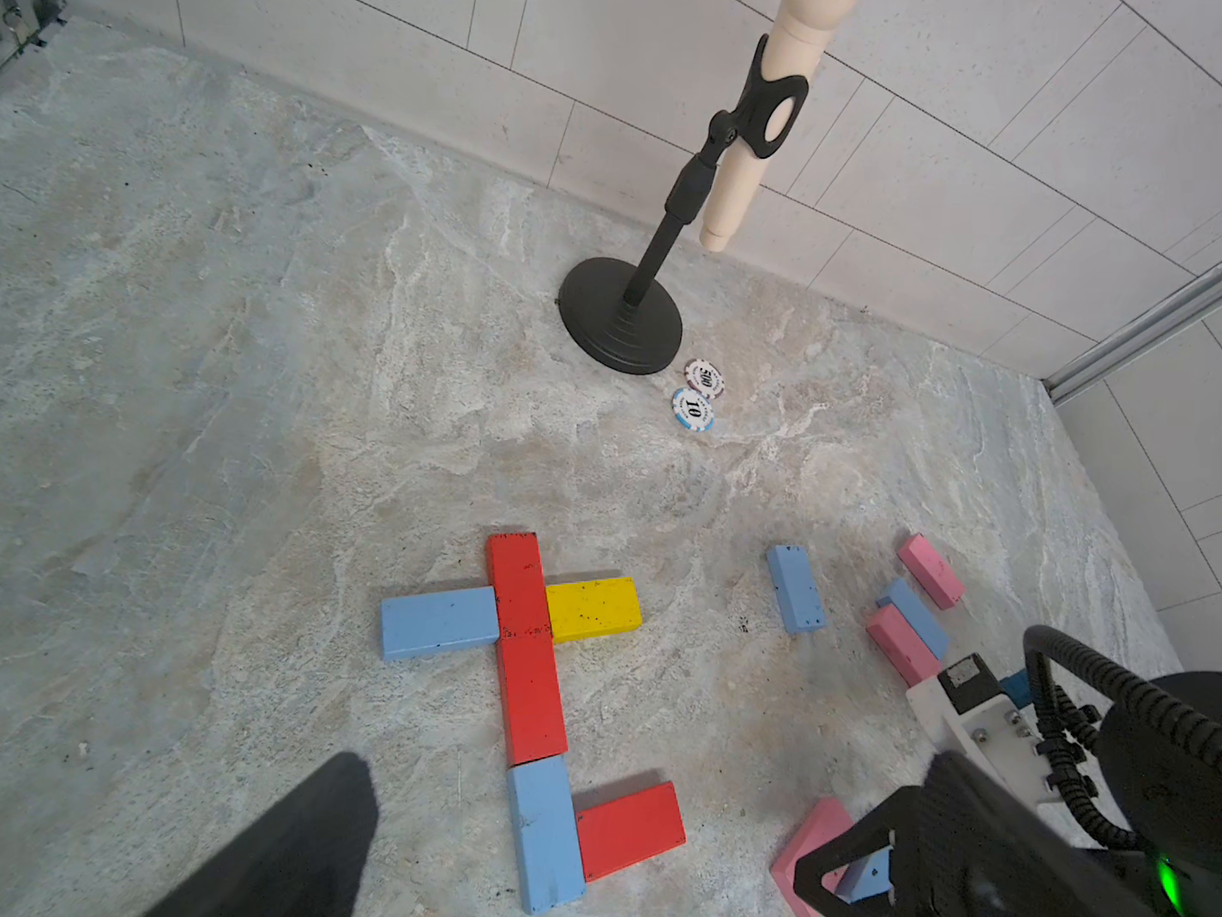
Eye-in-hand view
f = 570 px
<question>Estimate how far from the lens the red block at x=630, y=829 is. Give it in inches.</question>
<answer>The depth is 12.0 inches.</answer>
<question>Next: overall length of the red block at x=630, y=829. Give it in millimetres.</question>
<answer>56 millimetres or so.</answer>
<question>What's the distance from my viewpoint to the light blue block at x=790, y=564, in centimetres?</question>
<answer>That's 44.1 centimetres.</answer>
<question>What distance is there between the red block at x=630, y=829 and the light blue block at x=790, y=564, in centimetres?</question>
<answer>About 20.7 centimetres apart.</answer>
